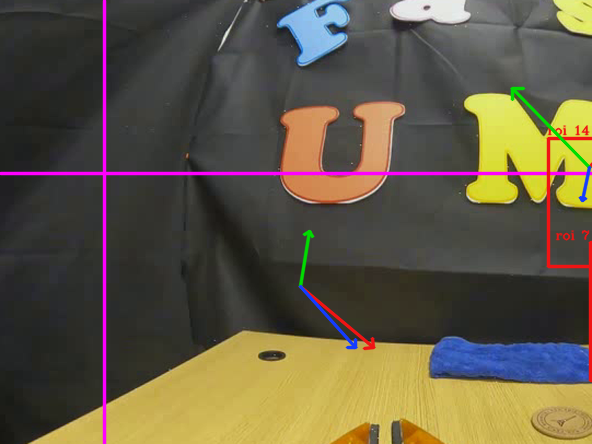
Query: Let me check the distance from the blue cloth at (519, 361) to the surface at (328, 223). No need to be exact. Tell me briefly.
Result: Close to 0.52 metres.
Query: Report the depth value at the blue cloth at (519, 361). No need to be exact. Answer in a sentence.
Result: It's roughly 0.46 metres from the lens.
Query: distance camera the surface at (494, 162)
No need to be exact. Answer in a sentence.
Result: The depth is 0.66 metres.
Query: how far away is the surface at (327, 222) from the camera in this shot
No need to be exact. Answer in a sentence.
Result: The depth is 0.80 metres.
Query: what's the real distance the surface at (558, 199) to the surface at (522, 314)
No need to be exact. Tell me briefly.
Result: Estimated: 0.29 metres.
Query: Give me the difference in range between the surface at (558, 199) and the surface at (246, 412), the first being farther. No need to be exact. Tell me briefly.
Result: Approximately 0.19 metres.
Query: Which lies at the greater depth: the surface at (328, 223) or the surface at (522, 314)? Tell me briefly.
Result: The surface at (328, 223).
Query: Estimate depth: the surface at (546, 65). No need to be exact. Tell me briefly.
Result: Approximately 0.63 metres.
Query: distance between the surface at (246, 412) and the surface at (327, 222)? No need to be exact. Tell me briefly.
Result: Looks like 0.52 metres.
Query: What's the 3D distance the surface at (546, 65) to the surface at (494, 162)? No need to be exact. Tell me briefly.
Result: Somewhere around 0.36 metres.
